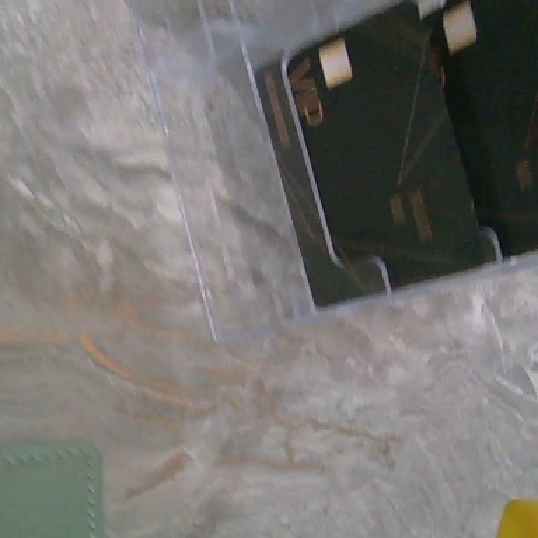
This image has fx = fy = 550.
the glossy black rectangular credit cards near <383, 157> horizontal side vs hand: right
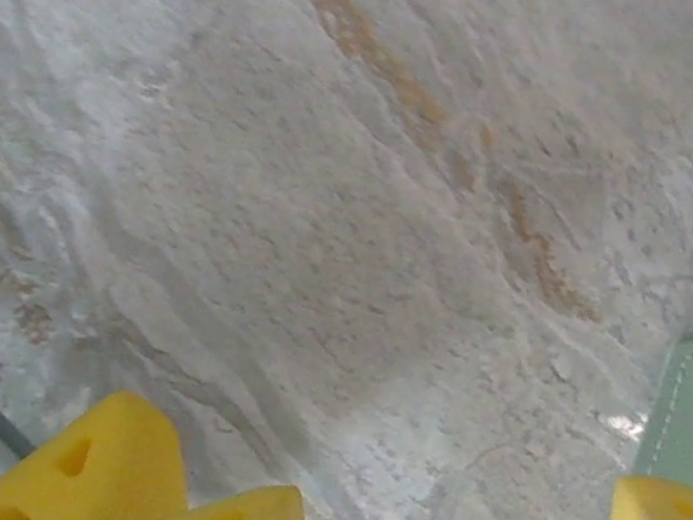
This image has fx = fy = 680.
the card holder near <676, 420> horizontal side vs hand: right
